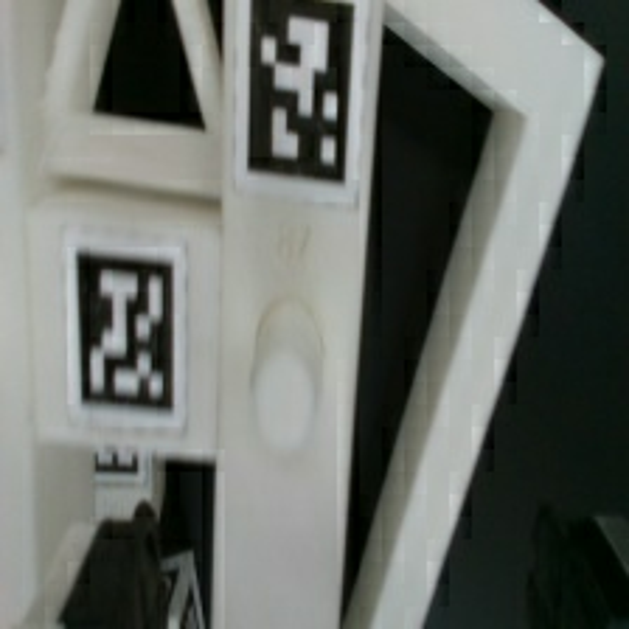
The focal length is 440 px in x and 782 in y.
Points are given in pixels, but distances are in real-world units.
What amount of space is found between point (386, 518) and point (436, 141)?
3.81 inches

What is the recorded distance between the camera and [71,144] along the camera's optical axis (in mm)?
100

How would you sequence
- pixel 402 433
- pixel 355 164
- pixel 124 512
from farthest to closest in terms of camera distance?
1. pixel 402 433
2. pixel 124 512
3. pixel 355 164

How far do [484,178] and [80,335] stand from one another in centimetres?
15.1

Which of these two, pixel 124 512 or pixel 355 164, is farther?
pixel 124 512

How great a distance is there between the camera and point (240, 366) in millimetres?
97

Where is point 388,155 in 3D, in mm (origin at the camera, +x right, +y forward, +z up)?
(30, 190, 37)

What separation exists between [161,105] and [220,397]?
4.48 inches

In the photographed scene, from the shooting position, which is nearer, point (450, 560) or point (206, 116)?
point (206, 116)

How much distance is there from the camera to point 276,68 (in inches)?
3.51

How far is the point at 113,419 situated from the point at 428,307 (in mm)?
140

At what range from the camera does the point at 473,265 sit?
0.174 metres

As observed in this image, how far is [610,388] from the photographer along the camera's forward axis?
209 millimetres

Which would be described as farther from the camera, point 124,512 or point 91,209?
point 124,512

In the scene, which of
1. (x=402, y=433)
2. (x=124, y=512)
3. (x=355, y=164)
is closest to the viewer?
(x=355, y=164)

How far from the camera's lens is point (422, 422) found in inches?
7.39

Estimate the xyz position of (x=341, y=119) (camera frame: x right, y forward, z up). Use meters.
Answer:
(0.005, 0.091, 0.022)

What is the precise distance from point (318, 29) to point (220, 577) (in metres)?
0.072

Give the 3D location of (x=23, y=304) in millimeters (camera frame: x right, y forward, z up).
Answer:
(-63, 95, 1)

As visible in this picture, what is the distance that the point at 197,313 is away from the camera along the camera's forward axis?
9.7cm

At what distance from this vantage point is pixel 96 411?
0.325ft

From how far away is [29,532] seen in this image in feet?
0.332
